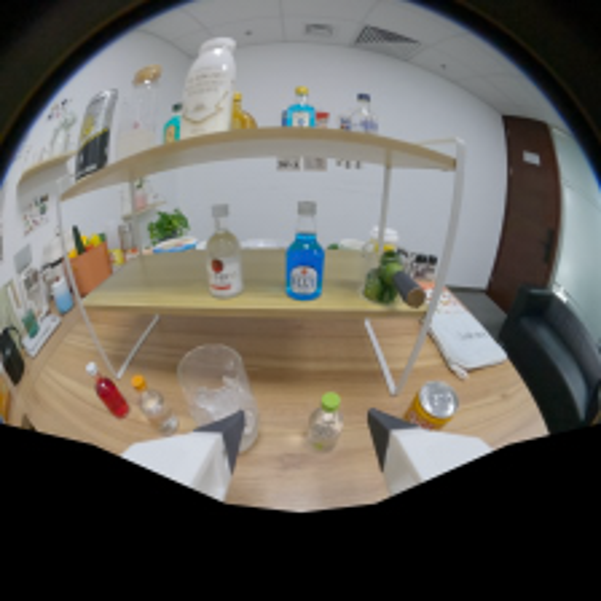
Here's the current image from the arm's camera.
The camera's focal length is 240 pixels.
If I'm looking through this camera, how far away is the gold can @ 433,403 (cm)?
19.9 cm.
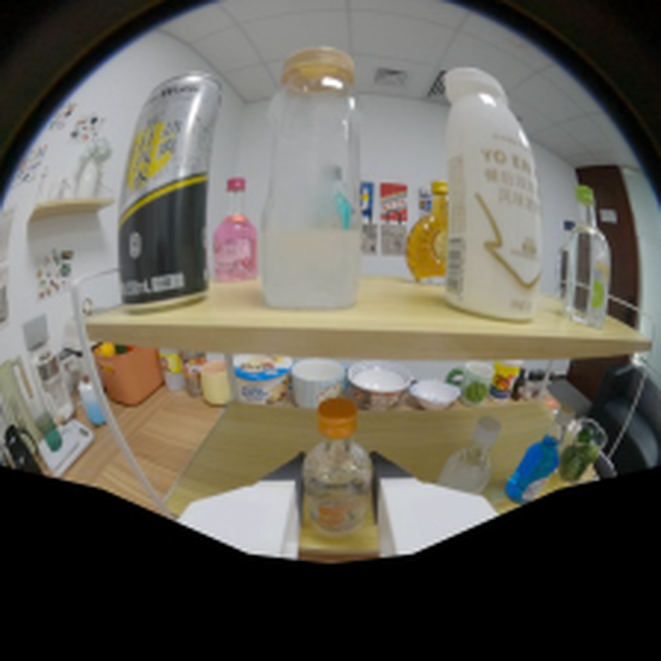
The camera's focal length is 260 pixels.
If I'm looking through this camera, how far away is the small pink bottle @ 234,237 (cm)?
19.8 cm.
